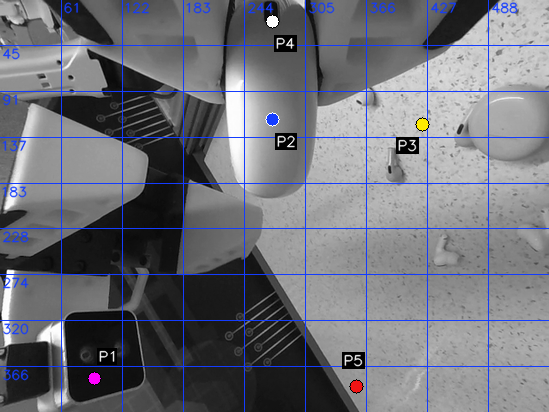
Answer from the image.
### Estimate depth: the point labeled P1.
roughly 6.1 inches

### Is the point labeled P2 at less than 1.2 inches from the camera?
no

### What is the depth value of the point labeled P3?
roughly 10.9 inches

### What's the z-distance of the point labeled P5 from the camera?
roughly 24.4 inches

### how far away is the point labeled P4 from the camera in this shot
roughly 2.6 inches

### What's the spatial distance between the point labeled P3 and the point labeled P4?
roughly 9.8 inches

